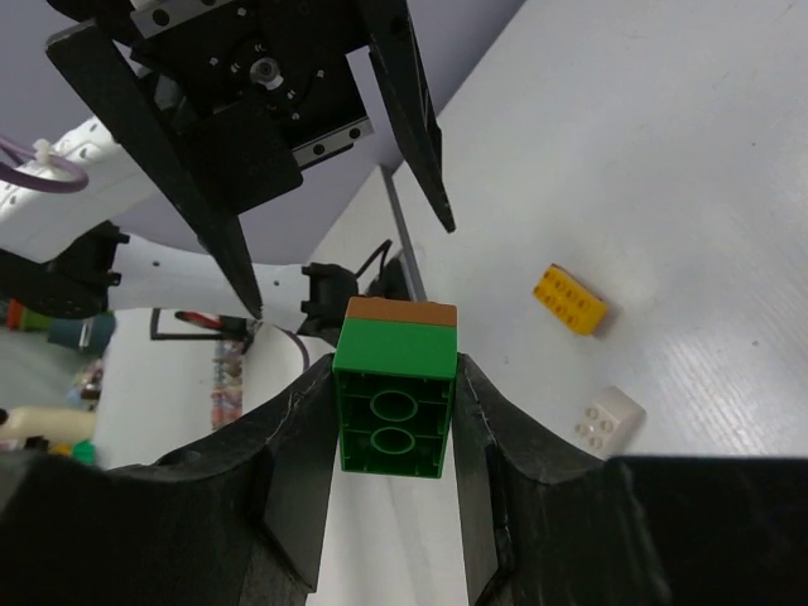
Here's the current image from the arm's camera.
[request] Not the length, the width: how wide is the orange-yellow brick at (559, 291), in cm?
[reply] about 3.3 centimetres
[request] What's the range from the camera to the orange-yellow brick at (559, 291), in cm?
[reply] about 43.4 centimetres
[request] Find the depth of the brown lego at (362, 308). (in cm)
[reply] about 14.3 centimetres
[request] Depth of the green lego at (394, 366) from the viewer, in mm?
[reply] about 127 millimetres
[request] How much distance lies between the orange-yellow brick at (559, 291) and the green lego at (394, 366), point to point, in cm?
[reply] about 33.5 centimetres
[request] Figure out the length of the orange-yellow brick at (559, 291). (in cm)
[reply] about 6.3 centimetres
